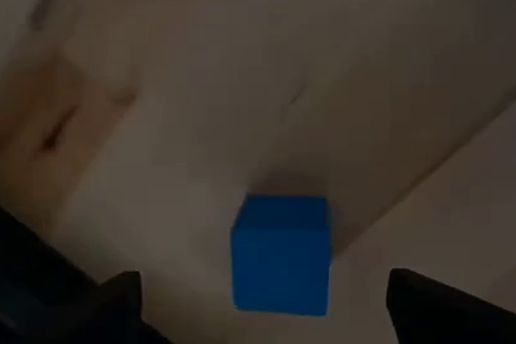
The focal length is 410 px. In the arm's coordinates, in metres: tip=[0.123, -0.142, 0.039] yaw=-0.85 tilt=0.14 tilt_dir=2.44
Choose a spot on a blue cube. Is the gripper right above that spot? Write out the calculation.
Blue cube: at (281, 252)
Going straight down, the gripper lands at: (270, 267)
Offset right in the picture ~ 0.003 m
Offset up in the picture ~ 0.004 m
Picture right, in the arm's axes = (cos(yaw), sin(yaw)) = (cos(-0.85), sin(-0.85)) = (0.660, -0.751)
Picture up, in the arm's axes = (-sin(yaw), cos(yaw)) = (0.751, 0.660)
Move = offset right * picture right + offset up * picture up = 0.003 * (0.660, -0.751) + 0.004 * (0.751, 0.660) = (0.005, 0.000) m
Target = tip + move = (0.123, -0.142) + (0.005, 0.000) = (0.128, -0.142) m
Distance to move = sqrt(0.005**2 + 0.000**2) = 0.005 m
Lined up (within 0.02 m)? 0.005 < 0.02, so yes
